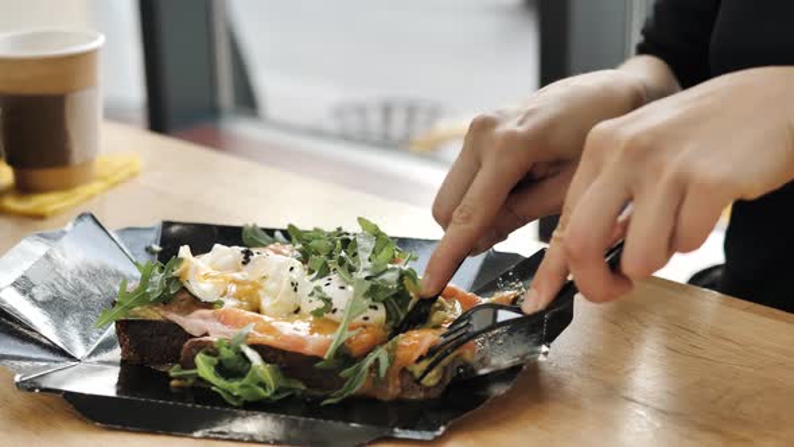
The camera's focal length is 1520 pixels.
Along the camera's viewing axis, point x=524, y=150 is seventy-three centimetres out.
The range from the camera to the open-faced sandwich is seventy centimetres.
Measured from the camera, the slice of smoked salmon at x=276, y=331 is sixty-eight centimetres away.
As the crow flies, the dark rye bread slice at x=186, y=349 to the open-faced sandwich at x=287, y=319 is five centimetres.
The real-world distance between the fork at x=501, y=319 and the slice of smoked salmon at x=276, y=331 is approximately ten centimetres.
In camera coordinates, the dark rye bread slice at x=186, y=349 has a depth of sixty-eight centimetres.
